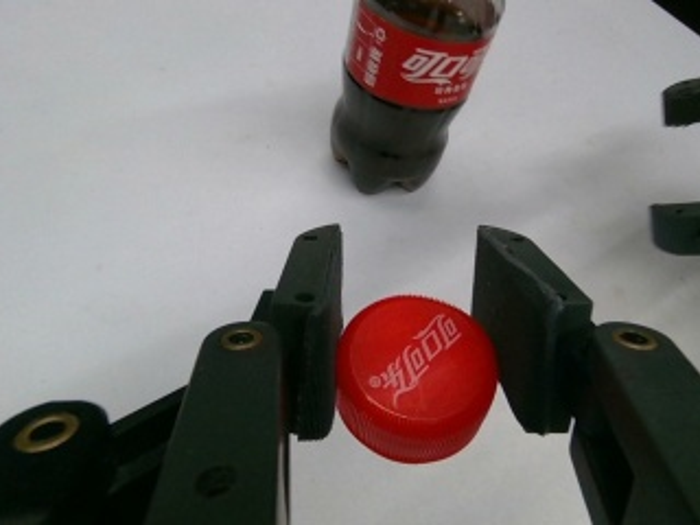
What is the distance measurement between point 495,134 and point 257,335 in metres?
0.28

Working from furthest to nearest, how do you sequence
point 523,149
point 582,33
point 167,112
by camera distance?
point 582,33 > point 523,149 > point 167,112

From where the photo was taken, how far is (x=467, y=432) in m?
0.09

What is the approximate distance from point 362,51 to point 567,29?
0.974ft

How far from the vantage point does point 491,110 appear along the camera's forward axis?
32.1 cm

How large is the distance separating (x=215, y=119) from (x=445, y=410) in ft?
0.79

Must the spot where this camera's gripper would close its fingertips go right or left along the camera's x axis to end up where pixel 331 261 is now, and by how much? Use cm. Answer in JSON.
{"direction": "left", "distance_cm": 2.0}

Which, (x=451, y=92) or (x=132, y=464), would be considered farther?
(x=451, y=92)

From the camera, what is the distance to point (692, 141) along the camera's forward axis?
0.34m

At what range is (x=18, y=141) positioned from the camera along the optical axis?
247 millimetres

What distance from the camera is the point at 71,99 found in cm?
26.9

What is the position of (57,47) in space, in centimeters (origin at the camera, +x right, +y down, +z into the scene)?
(-17.2, -12.7, 28.8)

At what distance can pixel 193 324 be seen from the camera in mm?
208

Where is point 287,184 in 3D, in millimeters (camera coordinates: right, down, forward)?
(-33, -42, 259)

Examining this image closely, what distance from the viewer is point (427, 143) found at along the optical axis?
0.23m

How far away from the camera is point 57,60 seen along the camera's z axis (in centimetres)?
28.3

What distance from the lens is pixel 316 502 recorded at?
0.585 feet

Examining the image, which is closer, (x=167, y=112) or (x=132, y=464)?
(x=132, y=464)

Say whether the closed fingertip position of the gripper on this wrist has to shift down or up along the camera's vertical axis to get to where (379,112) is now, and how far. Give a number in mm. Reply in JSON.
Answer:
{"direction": "up", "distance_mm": 75}

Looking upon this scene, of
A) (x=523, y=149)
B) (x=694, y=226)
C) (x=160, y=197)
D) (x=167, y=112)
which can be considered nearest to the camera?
(x=694, y=226)

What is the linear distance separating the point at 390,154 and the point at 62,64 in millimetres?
201

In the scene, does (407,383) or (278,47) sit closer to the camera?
(407,383)

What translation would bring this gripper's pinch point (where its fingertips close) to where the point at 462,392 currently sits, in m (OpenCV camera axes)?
(0.005, 0.016, -0.026)

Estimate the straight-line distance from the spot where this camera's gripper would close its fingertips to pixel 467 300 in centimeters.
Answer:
13.1

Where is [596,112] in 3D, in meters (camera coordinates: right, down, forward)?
(0.182, -0.111, 0.341)

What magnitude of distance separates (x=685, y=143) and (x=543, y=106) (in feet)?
0.38

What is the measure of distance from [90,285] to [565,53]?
14.96 inches
